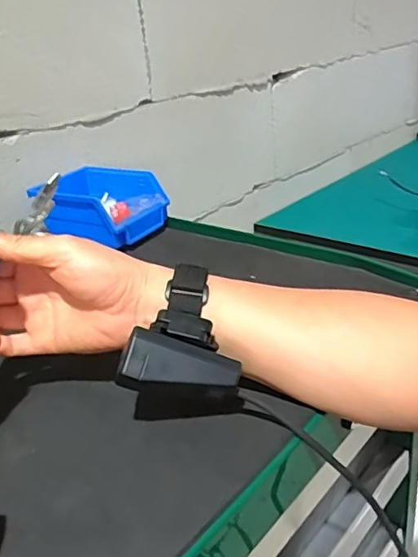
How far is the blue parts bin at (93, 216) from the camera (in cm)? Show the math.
Edges: (46, 219), (167, 218)
Actual span ≈ 15.3 cm
Span in the image = √((167 - 46)² + (219 - 218)²) = 121 px
Focal length ≈ 540 px
Distance from the camera = focal length · actual span / span in the image = 540 · 15.3 / 121 = 68.3 cm
